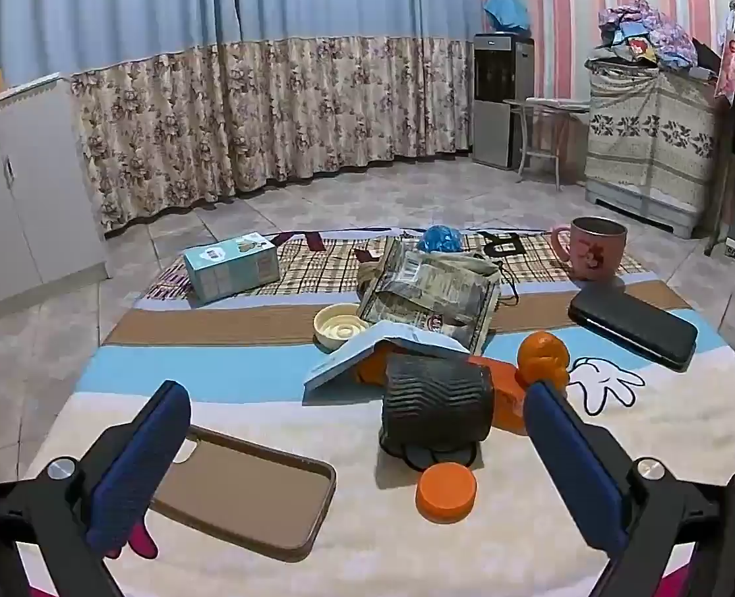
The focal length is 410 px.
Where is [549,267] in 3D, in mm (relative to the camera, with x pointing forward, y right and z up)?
(522, 251, 40)

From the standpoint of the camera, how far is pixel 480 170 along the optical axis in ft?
9.124

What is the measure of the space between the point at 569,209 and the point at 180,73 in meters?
2.333

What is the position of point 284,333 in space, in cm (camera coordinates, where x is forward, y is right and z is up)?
(41.8, -8.6, -3.7)

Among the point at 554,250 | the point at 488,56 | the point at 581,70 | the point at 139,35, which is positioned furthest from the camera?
the point at 488,56

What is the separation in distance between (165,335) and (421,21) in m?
2.938

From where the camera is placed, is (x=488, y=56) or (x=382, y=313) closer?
(x=382, y=313)

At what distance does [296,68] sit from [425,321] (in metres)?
2.378

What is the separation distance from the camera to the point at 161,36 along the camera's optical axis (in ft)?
5.472

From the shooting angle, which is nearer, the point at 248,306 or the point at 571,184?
the point at 248,306

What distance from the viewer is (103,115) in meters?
1.704

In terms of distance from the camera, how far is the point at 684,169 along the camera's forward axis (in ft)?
5.175

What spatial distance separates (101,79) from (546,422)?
2.417m

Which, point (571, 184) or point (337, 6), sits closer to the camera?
point (337, 6)

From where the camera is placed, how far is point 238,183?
2354 mm

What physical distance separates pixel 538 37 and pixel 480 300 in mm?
3019

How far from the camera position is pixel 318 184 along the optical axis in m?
2.556

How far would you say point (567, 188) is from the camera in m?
2.442

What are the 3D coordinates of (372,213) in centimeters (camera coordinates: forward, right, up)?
(207.7, 2.8, 43.6)

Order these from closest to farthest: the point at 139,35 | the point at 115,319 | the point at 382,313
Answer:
the point at 382,313
the point at 115,319
the point at 139,35

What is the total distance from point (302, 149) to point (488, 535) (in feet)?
8.440

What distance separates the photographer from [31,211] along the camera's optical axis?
123.7cm

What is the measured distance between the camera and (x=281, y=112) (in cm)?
230.7
